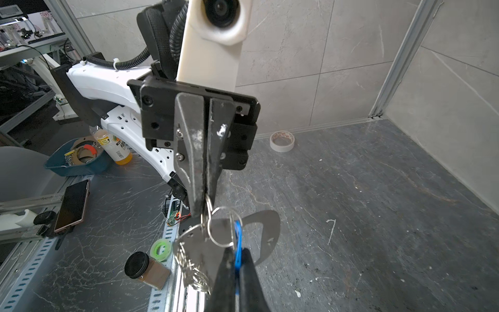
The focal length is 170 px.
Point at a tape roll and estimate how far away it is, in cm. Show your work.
Position in the image: (281, 138)
Opposite edges: (269, 141), (294, 141)
Span in pixels = 294 - 269 = 25 px
Physical span ≈ 9.2 cm
Distance = focal length * physical span / span in pixels = 170 * 9.2 / 25 = 62.6 cm
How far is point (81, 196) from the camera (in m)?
0.583
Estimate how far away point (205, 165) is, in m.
0.106
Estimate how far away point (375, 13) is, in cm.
53.8
